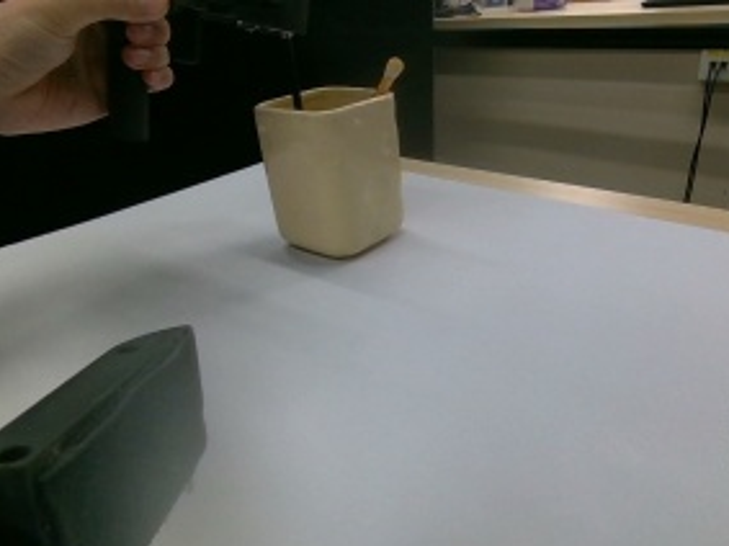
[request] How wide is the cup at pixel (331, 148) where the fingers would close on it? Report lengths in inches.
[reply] Close to 3.9 inches.
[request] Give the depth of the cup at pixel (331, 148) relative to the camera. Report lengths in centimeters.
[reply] Roughly 37.8 centimeters from the viewpoint.
